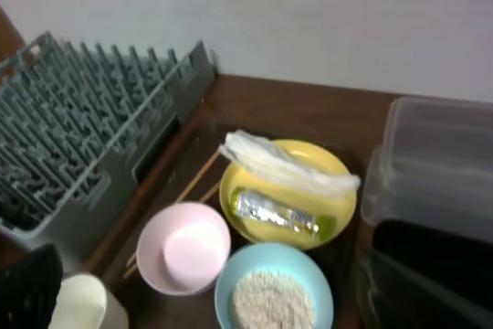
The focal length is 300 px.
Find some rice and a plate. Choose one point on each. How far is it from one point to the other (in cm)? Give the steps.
Rice: at (270, 298), depth ~ 33.7 cm
Plate: at (259, 232), depth ~ 40.5 cm
Difference in the image plane ~ 5.9 cm
Depth difference = 40.5 - 33.7 = 6.8 cm
Distance = sqrt(difference in the image plane**2 + depth difference**2) = sqrt(5.9**2 + 6.8**2) = 9.0 cm
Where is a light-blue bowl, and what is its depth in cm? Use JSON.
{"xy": [270, 256], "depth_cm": 35.6}
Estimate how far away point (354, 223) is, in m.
0.38
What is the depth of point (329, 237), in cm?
37.5
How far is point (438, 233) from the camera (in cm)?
32.4
